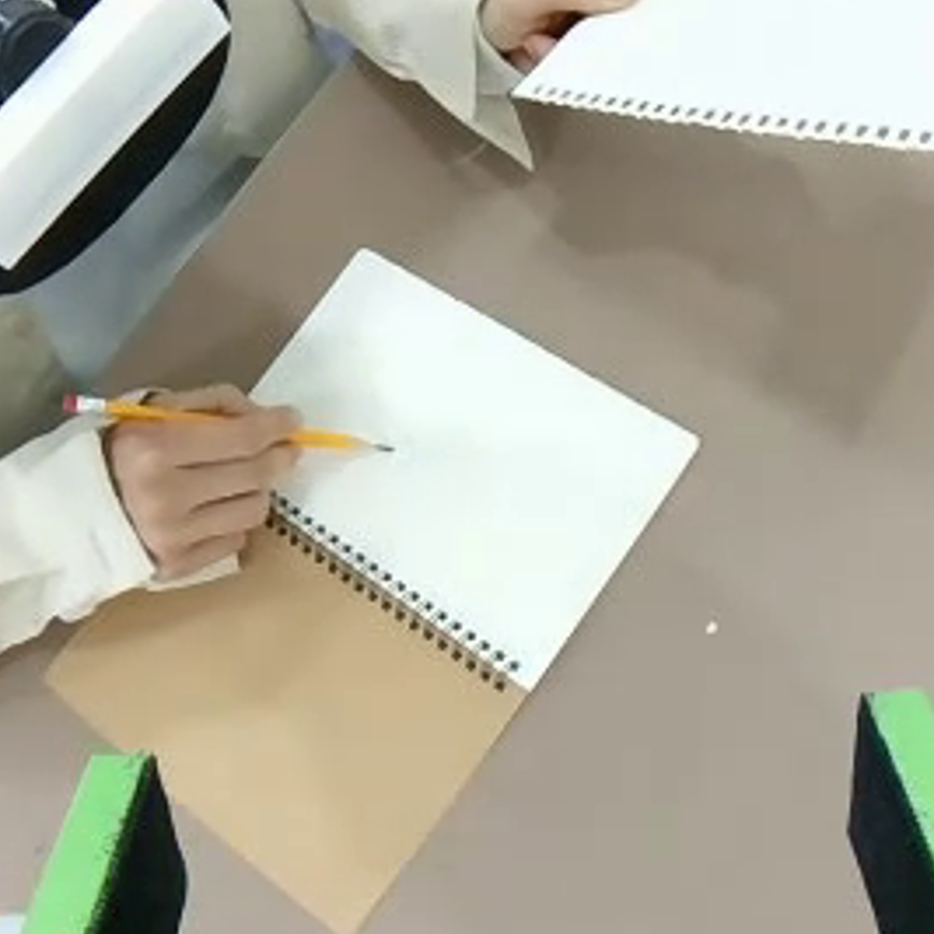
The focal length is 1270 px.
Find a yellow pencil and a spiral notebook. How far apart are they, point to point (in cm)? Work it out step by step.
Yellow pencil: at (348, 442), depth ~ 59.9 cm
Spiral notebook: at (316, 697), depth ~ 57.1 cm
Gap across the image ~ 11.7 cm
Depth gap = 59.9 - 57.1 = 2.8 cm
Total distance = sqrt(gap across the image**2 + depth gap**2) = sqrt(11.7**2 + 2.8**2) = 12.0 cm
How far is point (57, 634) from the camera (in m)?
0.613
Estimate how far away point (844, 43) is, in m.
0.436
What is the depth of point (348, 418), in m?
0.620
